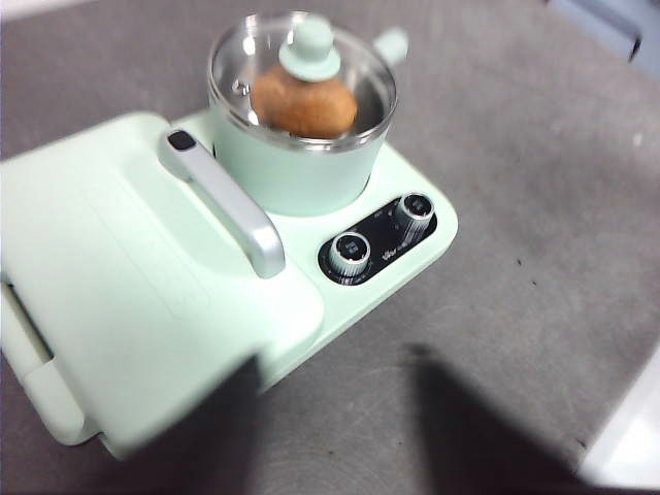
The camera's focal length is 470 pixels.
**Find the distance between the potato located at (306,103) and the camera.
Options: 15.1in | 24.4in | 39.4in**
15.1in

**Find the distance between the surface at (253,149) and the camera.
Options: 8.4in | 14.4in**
14.4in

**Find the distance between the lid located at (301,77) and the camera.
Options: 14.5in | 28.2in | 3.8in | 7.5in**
14.5in

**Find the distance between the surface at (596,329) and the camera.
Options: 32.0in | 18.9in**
18.9in

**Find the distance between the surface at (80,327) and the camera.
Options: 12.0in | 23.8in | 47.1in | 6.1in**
12.0in

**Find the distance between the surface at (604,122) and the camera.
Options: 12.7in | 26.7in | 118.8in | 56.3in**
26.7in

